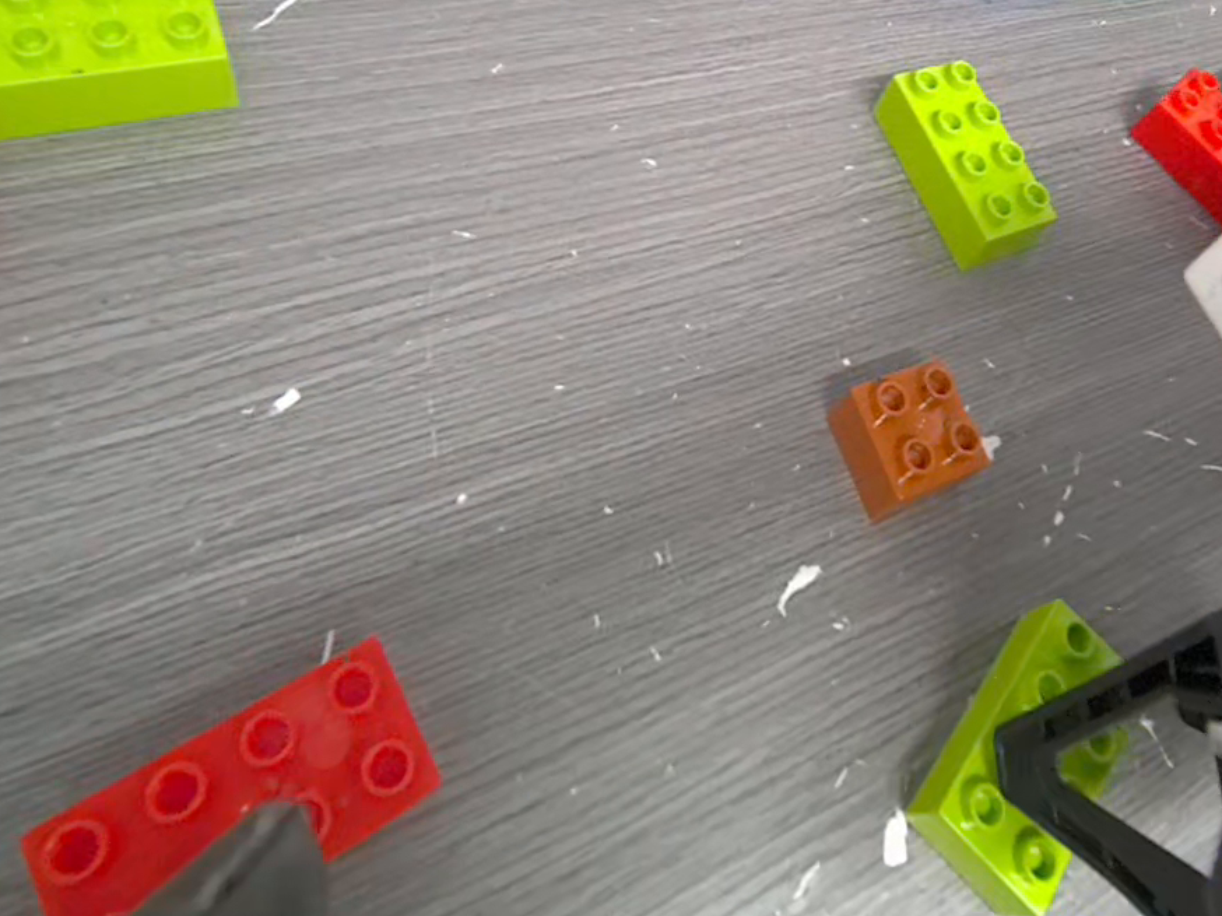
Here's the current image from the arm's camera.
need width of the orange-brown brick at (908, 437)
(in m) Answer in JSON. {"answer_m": 0.037}
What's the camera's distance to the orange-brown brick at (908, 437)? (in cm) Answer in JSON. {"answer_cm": 25.6}
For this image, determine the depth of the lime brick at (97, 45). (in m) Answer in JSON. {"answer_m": 0.227}
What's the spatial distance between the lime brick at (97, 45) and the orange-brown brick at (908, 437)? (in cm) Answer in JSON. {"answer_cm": 22.4}
